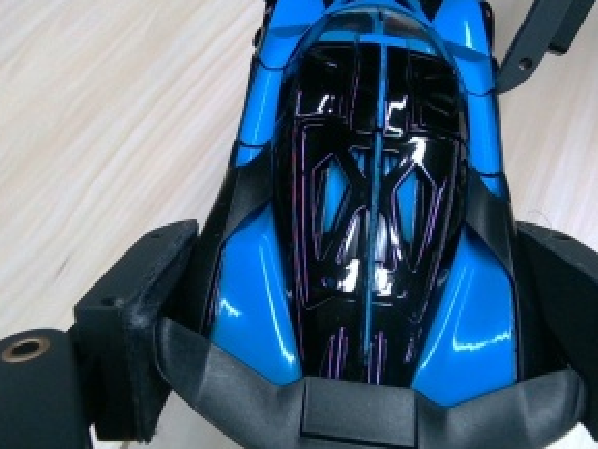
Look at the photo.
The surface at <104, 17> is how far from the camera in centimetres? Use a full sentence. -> From the look of it, the surface at <104, 17> is 33.0 centimeters from the camera.
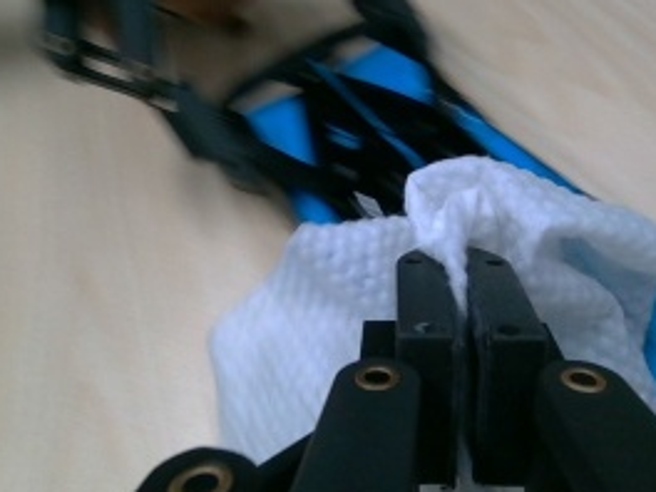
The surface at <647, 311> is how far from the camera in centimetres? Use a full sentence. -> From the look of it, the surface at <647, 311> is 9.7 centimeters from the camera.
